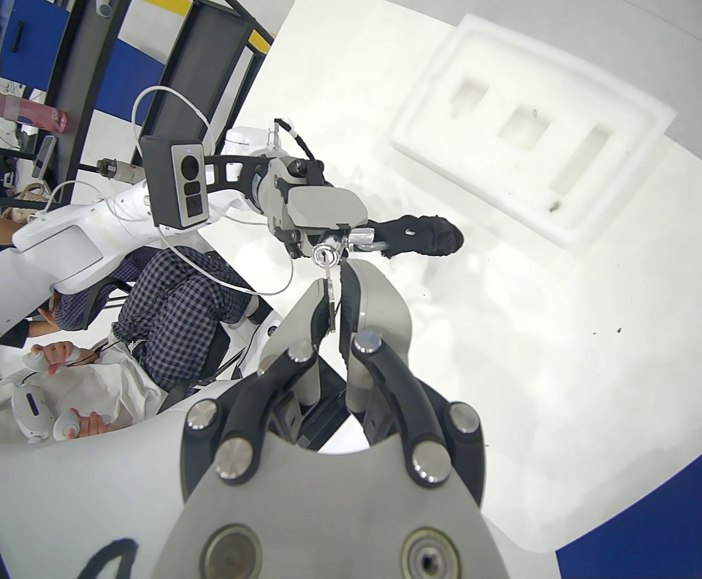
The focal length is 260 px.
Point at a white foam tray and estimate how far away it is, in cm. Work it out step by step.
Location: (526, 126)
Endpoints: (485, 201), (571, 54)
Span in the image = √((571 − 485)² + (201 − 54)²) = 170 px
Physical span ≈ 21.6 cm
Distance = focal length × physical span ÷ span in the image = 260 × 21.6 ÷ 170 = 33.0 cm
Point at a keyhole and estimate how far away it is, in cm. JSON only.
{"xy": [323, 253], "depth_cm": 17.1}
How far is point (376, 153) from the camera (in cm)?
45.6
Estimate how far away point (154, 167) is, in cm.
19.0
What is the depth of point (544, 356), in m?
0.38
